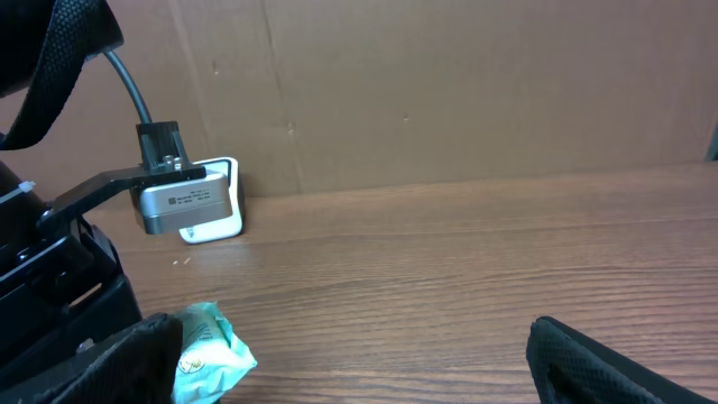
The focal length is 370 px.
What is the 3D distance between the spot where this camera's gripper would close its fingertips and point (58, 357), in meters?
0.13

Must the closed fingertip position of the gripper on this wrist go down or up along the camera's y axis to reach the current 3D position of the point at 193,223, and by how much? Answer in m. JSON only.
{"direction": "up", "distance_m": 0.023}

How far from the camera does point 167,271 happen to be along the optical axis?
475 millimetres

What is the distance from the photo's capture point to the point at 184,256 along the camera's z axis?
50.2 centimetres

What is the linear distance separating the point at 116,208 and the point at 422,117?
605mm

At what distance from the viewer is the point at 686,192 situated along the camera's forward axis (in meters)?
0.50

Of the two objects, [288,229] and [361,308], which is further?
[288,229]

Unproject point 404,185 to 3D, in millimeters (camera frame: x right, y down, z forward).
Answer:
(84, -26, 629)

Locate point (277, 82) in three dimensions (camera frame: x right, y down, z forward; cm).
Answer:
(-12.4, -18.7, 57.5)

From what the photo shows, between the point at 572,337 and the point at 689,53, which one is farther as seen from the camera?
the point at 689,53

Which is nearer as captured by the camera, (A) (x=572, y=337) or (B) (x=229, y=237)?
(A) (x=572, y=337)

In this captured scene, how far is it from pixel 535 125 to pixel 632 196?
0.546 feet

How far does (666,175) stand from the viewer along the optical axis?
547 millimetres

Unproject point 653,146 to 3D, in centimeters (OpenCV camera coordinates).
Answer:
(46.7, -8.5, 56.4)

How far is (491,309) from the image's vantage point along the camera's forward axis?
1.131 feet

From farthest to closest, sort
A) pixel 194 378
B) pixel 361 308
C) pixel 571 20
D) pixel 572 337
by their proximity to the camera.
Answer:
1. pixel 571 20
2. pixel 361 308
3. pixel 194 378
4. pixel 572 337

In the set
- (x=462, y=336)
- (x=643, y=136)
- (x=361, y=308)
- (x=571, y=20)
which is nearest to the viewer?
(x=462, y=336)

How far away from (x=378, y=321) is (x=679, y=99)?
0.56 meters

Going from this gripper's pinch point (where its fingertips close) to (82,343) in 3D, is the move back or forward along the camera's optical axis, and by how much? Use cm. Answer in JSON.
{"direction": "forward", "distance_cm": 5.3}

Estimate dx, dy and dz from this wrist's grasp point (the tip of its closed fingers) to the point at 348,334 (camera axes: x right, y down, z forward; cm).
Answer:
(-0.7, 9.0, 24.2)

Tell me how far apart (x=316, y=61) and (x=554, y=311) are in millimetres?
455

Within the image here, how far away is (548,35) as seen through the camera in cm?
51.0

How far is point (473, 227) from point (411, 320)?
0.19m

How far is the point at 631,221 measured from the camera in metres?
0.45

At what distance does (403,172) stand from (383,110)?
11.1 centimetres

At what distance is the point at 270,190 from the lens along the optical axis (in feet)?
2.17

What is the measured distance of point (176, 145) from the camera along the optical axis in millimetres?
192
